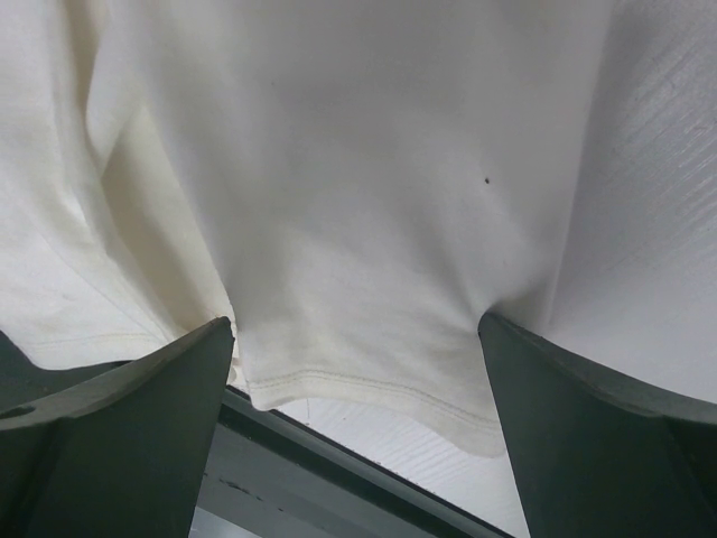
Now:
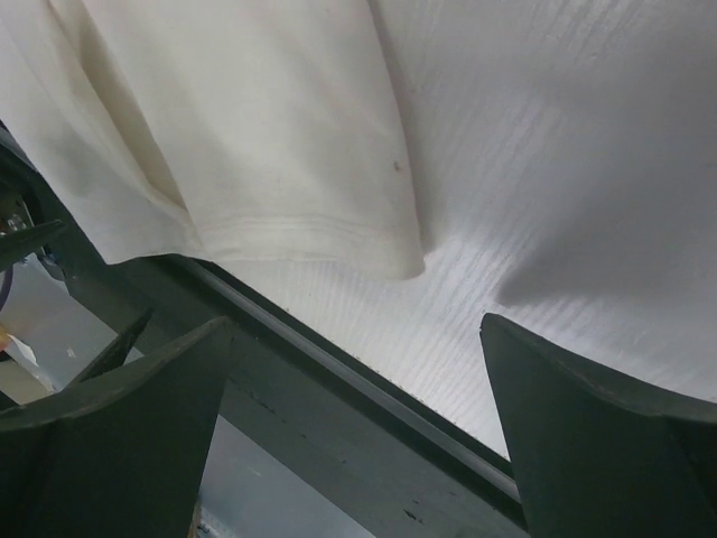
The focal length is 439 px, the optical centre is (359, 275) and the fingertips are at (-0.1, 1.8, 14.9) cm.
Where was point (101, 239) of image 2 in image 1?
[46, 348]
